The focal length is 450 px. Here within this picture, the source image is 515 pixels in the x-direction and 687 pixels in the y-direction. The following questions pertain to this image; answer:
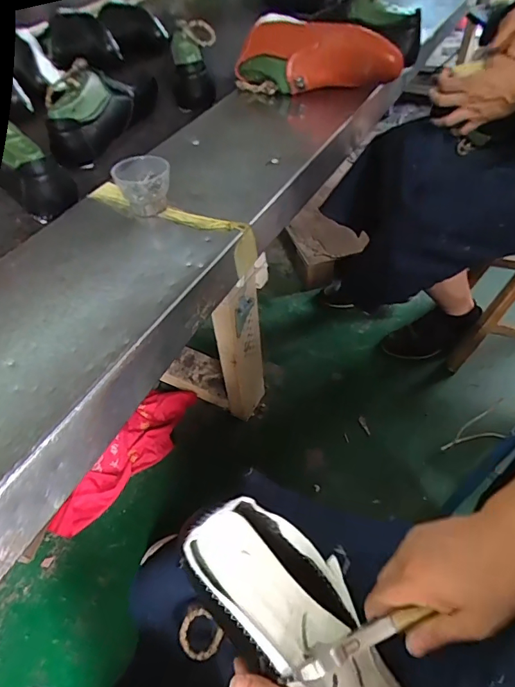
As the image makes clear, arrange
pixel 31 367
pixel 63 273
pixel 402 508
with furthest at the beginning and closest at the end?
pixel 402 508 > pixel 63 273 > pixel 31 367

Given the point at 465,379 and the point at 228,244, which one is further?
the point at 465,379

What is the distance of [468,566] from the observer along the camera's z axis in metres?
0.329

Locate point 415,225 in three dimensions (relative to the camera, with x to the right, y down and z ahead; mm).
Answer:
(311, -232, 886)

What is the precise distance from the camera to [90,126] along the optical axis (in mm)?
697

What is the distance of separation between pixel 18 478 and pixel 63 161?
0.556 meters

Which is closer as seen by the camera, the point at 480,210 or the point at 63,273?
the point at 63,273

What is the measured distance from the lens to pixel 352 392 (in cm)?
119.2

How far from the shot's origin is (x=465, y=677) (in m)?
0.353

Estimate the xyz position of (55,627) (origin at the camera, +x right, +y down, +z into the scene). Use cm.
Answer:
(-39.6, 55.7, 88.1)

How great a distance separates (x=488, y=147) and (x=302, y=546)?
85.5cm

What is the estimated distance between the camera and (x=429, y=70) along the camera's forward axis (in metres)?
2.226

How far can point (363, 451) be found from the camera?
1111 mm

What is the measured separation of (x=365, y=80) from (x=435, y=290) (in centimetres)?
48.1

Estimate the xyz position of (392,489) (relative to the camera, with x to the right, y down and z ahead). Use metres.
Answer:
(0.317, 0.344, 1.059)

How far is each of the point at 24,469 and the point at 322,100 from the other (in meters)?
0.701

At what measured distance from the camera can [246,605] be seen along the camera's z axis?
0.372 metres

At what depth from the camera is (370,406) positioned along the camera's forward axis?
1.165 m

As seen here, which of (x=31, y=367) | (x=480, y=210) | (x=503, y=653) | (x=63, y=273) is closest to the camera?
(x=503, y=653)

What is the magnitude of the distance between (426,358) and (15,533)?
108.6cm

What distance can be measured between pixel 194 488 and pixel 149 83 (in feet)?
2.851

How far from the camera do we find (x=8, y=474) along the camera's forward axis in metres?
0.335

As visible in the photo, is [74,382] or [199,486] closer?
[74,382]
